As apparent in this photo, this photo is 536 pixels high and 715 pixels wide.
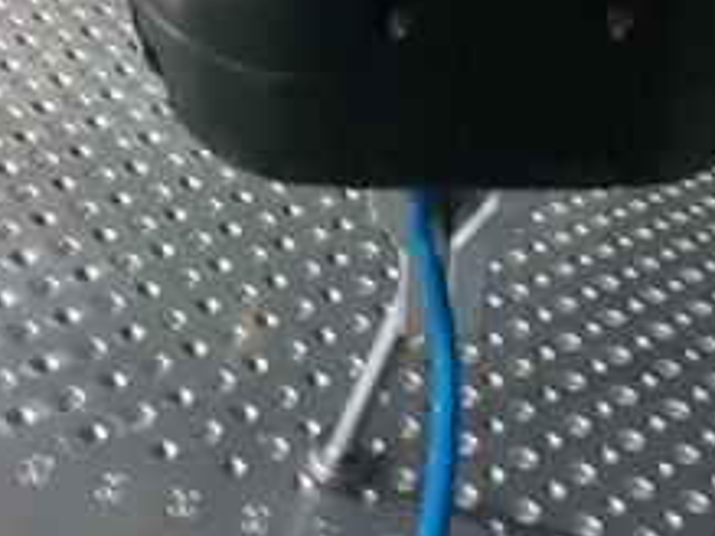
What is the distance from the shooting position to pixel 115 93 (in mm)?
397

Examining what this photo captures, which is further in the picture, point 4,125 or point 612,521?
point 4,125

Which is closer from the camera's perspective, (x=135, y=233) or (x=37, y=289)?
(x=37, y=289)

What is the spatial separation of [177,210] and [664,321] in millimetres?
192

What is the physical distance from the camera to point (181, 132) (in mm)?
390

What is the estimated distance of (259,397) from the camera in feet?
1.001

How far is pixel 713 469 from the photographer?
338mm

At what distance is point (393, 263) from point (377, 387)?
0.106 metres

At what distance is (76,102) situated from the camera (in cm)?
38.7

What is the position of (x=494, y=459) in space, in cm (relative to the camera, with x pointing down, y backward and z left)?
(6.0, -31.4, -4.3)

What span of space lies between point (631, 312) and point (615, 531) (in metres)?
0.107

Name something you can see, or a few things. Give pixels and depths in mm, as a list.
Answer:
- thin post (367, 387): 268 mm

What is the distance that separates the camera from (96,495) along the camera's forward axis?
10.47 inches

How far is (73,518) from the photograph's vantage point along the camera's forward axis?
0.259 meters

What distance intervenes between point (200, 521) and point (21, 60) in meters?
0.215

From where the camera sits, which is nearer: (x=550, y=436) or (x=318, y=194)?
(x=550, y=436)

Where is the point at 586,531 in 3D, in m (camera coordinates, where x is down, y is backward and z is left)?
(0.081, -0.307, -0.071)

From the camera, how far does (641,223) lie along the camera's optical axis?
1.427 feet
